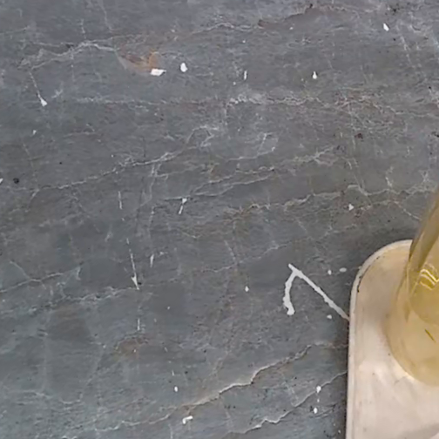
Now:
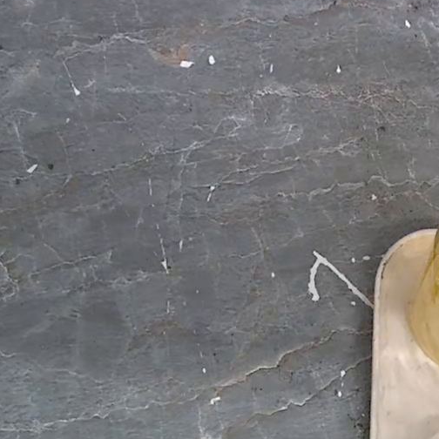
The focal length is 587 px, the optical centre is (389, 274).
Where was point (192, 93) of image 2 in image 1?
[163, 102]
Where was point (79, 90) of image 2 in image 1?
[46, 100]
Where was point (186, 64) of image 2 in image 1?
[157, 72]
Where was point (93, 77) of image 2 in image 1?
[60, 86]
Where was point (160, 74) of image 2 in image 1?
[130, 83]
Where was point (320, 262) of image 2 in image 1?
[295, 275]
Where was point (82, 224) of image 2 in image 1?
[49, 239]
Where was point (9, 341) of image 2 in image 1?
out of view
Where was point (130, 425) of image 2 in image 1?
out of view
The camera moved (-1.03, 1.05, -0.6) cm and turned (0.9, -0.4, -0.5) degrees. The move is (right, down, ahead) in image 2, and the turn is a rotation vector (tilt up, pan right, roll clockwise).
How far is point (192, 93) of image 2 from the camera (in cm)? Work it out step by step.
In image 1: (163, 102)
Lens distortion: small, but non-square pixels can throw off triangulation
Depth: about 32.6 cm
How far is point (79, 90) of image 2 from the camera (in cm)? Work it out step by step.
In image 1: (46, 100)
Lens distortion: small, but non-square pixels can throw off triangulation
Depth: about 31.3 cm
